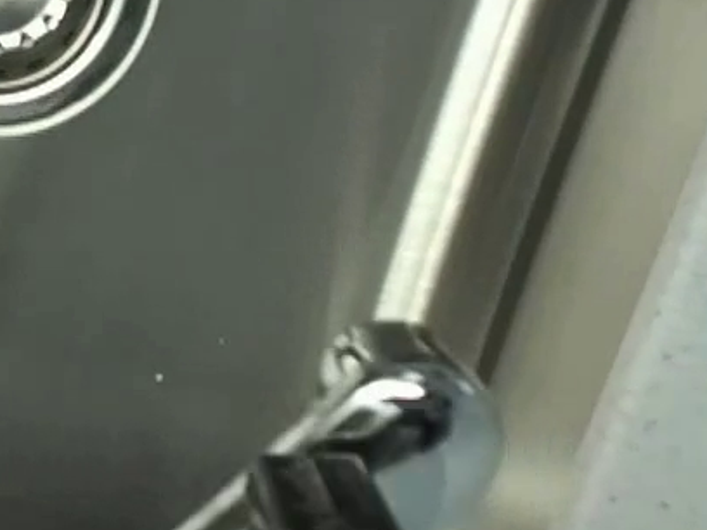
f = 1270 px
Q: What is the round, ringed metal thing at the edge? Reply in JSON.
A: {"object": "sink drain"}
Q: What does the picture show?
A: A close view from above of a grey sink with a round drain, a shiny metal fixture at the bottom and a pale speckled surface on the right.
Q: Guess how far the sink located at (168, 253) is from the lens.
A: around 477 millimetres
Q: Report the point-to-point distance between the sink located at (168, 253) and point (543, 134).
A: around 137 millimetres
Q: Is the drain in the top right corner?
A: No, the drain is in the top left corner.
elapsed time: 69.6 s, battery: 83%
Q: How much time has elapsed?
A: The elapsed time is 69.6 s.
